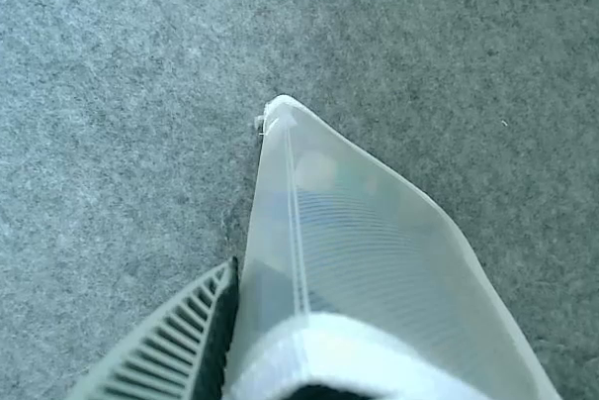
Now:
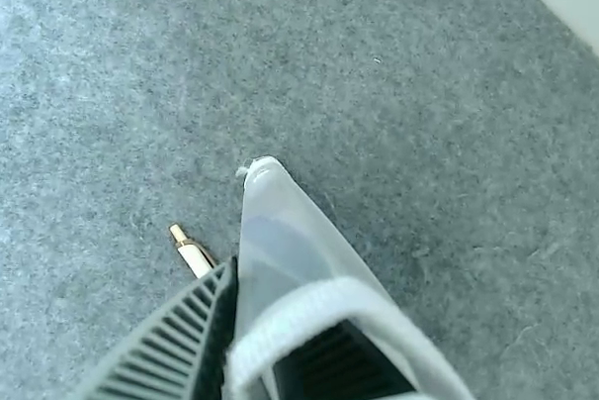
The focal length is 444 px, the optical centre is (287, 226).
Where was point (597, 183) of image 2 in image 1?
out of view
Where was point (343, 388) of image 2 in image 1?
on the gripper
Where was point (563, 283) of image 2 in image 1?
out of view
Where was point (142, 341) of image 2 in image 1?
on the gripper
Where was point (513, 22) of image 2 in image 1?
out of view
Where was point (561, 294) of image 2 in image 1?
out of view
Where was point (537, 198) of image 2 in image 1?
out of view
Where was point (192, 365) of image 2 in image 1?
on the gripper
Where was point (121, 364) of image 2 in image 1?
on the gripper
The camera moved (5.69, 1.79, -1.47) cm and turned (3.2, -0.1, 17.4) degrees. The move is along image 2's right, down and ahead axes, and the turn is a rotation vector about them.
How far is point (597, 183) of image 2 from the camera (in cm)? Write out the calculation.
Match in image 1: out of view, so can't triangulate
Depth ≈ 31.1 cm
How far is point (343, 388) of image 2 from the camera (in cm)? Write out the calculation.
Match in image 1: it moves with the camera, so can't triangulate
Depth ≈ 8.3 cm
